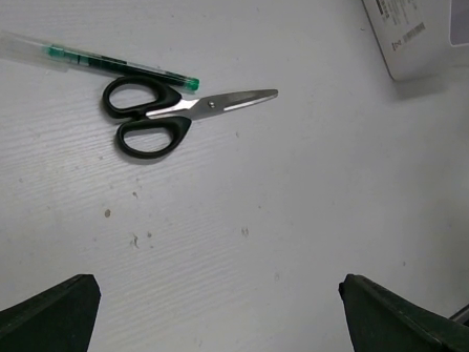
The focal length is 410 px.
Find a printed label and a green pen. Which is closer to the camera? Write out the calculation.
Printed label: pixel (397, 3), depth ≈ 41.2 cm
Green pen: pixel (19, 47), depth ≈ 28.0 cm
Compare the depths: 28.0 < 41.2
Closer to the camera: green pen
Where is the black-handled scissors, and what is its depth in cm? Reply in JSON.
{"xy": [171, 114], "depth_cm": 31.9}
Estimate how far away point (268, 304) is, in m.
0.334
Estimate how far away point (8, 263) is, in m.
0.257
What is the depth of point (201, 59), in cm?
34.4
